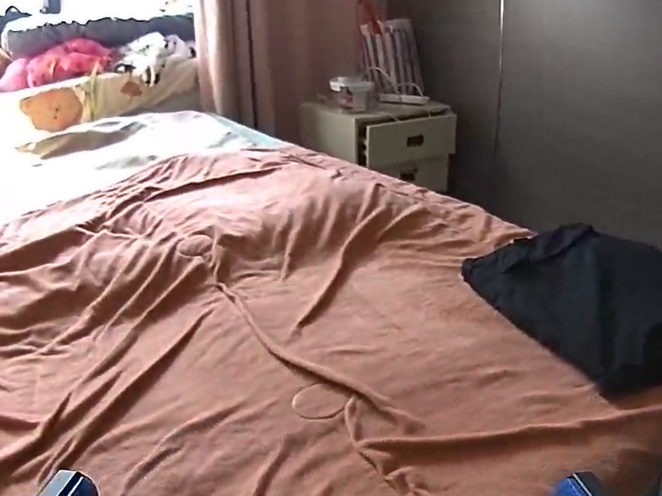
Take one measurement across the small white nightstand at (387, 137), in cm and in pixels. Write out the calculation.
Real size ≈ 53.1 cm
Endpoints: (301, 121), (454, 150)
Size in pixels = sqrt((454 - 301)^2 + (150 - 121)^2) = 156 px
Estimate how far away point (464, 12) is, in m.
1.558
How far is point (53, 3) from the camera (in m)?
1.942
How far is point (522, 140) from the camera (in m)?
1.563
